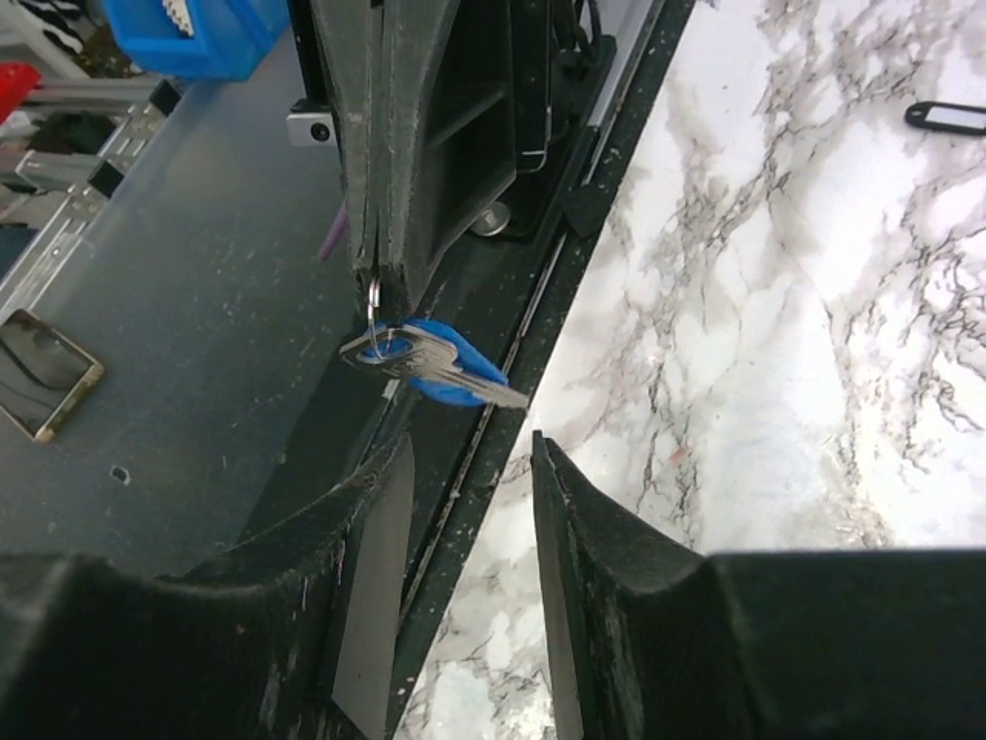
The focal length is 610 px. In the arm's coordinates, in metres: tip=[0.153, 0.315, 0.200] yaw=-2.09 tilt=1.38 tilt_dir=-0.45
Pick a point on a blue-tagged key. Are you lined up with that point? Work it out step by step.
Blue-tagged key: at (422, 353)
Spot straight below the gripper: (599, 579)
Offset right in the picture ~ 0.002 m
Offset up in the picture ~ 0.008 m
Picture right, in the arm's axes = (cos(yaw), sin(yaw)) = (cos(-2.09), sin(-2.09)) = (-0.496, -0.868)
Picture up, in the arm's axes = (-sin(yaw), cos(yaw)) = (0.868, -0.496)
Move = offset right * picture right + offset up * picture up = 0.002 * (-0.496, -0.868) + 0.008 * (0.868, -0.496) = (0.006, -0.006) m
Goal = tip + move = (0.153, 0.315) + (0.006, -0.006) = (0.159, 0.309) m
Distance to move = sqrt(0.006**2 + (-0.006)**2) = 0.008 m
Lined up (within 0.02 m)? 0.008 < 0.02, so yes
